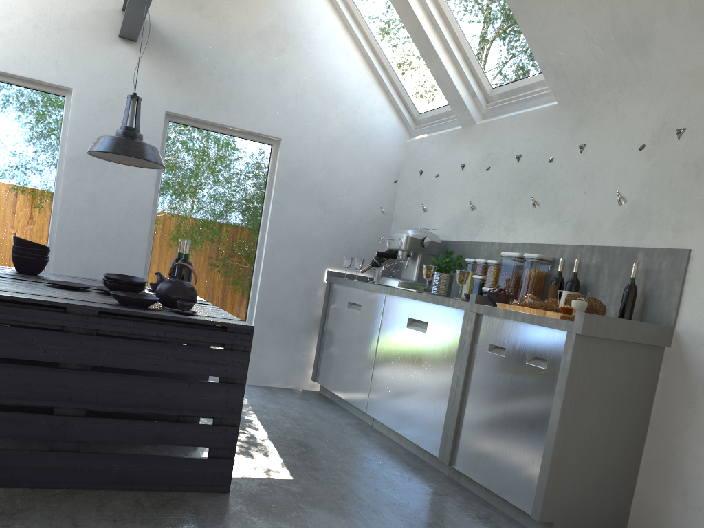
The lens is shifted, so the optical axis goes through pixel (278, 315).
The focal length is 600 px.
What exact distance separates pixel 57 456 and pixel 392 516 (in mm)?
1543

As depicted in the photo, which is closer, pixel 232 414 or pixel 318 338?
pixel 232 414

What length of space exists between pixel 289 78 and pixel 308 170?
77 cm

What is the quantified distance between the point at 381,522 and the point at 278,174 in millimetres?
3194

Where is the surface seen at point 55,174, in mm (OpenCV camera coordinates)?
(-1694, -1082, 4612)

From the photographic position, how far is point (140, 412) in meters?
2.65

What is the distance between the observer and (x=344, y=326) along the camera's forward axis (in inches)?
196

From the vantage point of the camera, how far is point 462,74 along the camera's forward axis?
14.4 feet

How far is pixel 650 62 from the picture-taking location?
10.2ft

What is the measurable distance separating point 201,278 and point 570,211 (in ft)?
9.29

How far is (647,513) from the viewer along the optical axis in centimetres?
291

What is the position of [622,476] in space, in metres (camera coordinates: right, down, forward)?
(1.68, 0.79, 2.94)

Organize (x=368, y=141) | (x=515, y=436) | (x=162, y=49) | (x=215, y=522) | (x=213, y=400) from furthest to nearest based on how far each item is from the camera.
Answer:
(x=368, y=141) > (x=162, y=49) > (x=515, y=436) > (x=213, y=400) > (x=215, y=522)

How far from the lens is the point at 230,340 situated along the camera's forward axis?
2714 millimetres

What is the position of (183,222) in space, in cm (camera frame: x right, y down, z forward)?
(-77, -77, 496)

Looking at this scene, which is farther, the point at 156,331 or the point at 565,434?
the point at 565,434

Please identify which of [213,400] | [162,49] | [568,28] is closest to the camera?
[213,400]

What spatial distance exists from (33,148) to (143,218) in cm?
95

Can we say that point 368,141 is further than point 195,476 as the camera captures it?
Yes

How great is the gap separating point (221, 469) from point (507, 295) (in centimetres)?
181

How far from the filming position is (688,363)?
280 centimetres

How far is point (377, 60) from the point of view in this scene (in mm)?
5178
